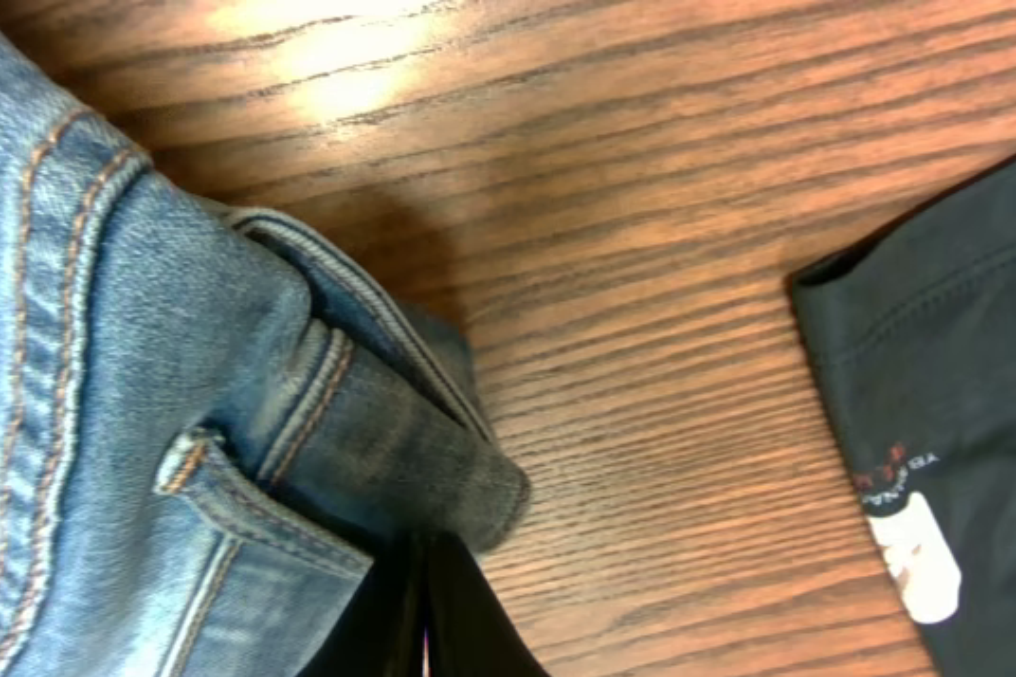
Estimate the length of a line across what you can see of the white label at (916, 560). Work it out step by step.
Real size ≈ 1.4 cm
Opposite edges: (892, 572), (948, 546)
Apparent size = √((948 - 892)² + (572 - 546)²) = 62 px
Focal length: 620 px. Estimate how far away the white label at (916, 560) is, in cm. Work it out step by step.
Depth = focal length × real size / apparent size = 620 × 1.4 / 62 = 14.0 cm
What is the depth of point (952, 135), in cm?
11.9
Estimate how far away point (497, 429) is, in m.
0.143
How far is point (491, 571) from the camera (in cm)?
15.7
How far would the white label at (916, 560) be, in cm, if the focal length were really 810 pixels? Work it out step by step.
Depth = focal length × real size / apparent size = 810 × 1.4 / 62 = 18.3 cm
